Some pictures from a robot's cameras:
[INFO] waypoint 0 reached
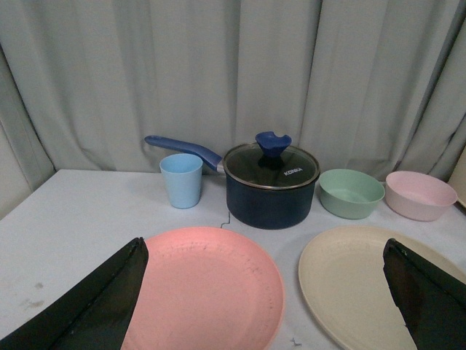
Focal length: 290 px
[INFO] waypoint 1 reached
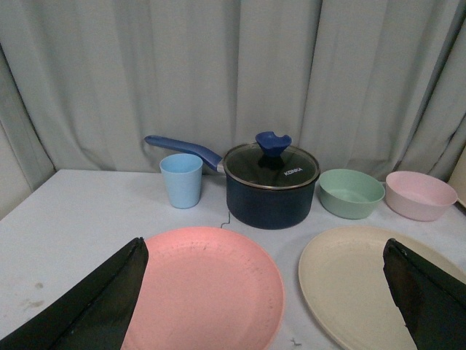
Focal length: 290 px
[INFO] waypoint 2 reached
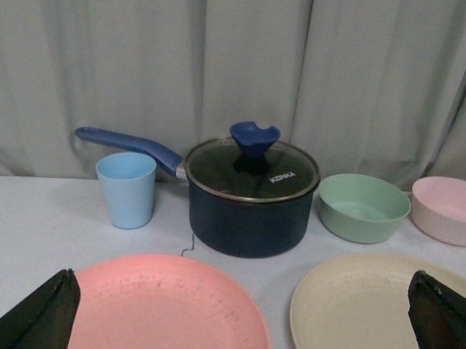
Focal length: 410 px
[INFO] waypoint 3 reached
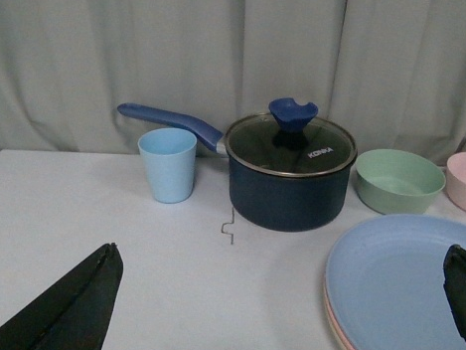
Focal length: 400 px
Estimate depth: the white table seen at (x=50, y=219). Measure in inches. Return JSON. {"result_in": 20.7}
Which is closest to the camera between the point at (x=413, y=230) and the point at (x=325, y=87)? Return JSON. {"result": "point at (x=413, y=230)"}
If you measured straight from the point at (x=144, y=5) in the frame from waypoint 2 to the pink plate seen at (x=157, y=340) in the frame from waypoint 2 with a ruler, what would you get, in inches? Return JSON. {"result_in": 14.9}
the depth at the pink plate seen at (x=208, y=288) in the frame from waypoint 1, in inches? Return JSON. {"result_in": 15.4}
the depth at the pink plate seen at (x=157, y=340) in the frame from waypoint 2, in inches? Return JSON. {"result_in": 15.0}
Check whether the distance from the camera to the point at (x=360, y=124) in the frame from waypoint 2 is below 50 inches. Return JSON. {"result": true}
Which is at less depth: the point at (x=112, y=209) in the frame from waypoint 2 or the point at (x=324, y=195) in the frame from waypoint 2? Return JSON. {"result": "point at (x=112, y=209) in the frame from waypoint 2"}
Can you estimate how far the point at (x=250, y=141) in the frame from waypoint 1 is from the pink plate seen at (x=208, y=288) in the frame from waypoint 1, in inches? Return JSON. {"result_in": 11.9}
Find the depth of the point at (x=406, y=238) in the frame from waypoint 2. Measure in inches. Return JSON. {"result_in": 22.2}
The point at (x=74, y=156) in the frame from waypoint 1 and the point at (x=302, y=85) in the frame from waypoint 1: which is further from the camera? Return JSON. {"result": "point at (x=74, y=156) in the frame from waypoint 1"}
